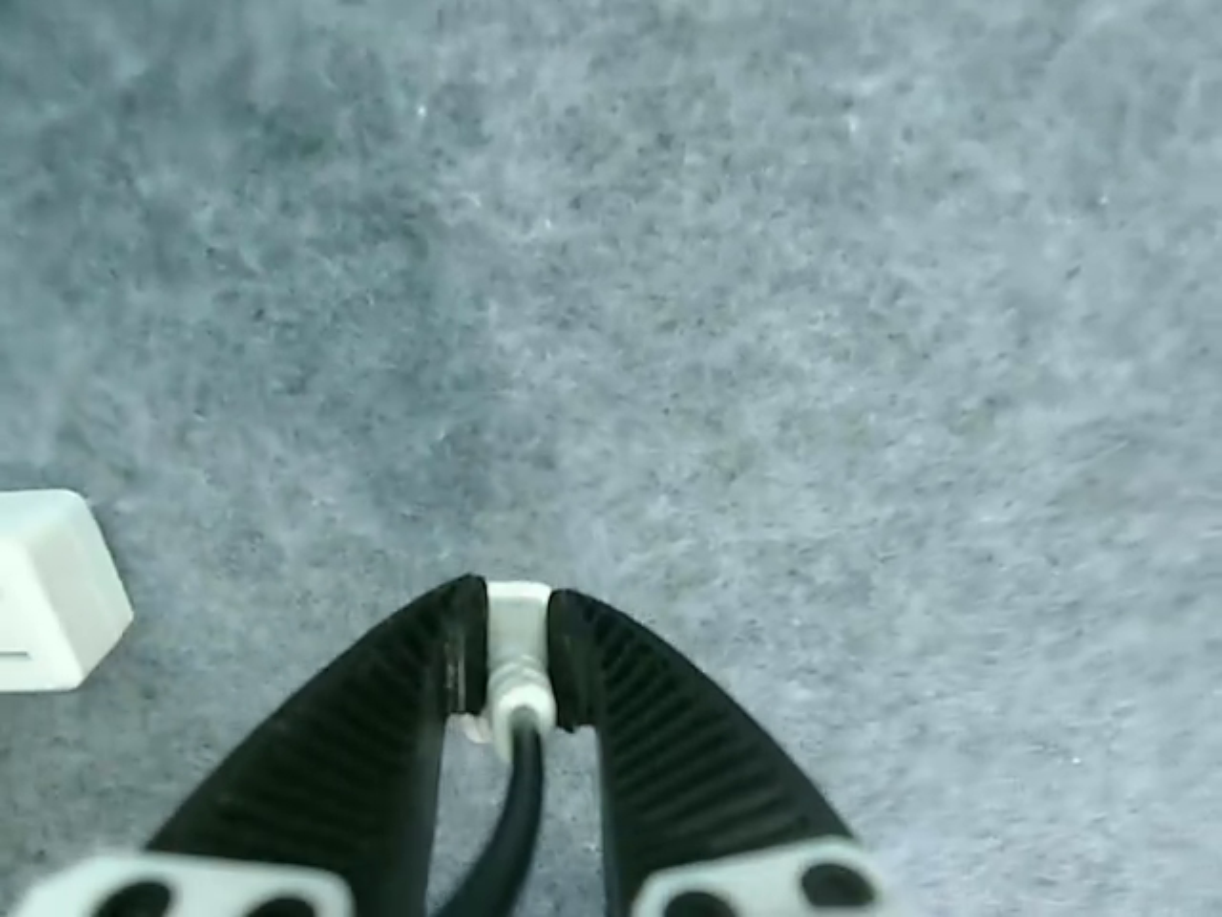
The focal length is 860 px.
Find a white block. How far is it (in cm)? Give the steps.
Position in the image: (48, 595)
Edge pixels: (66, 490), (66, 688)
Apparent size = 688 - 490 = 198 px
Real size ≈ 4.2 cm
Distance from the camera = focal length · real size / apparent size = 860 · 4.2 / 198 = 18.2 cm
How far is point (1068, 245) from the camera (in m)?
0.150
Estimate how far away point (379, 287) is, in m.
0.161
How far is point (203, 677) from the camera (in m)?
0.204
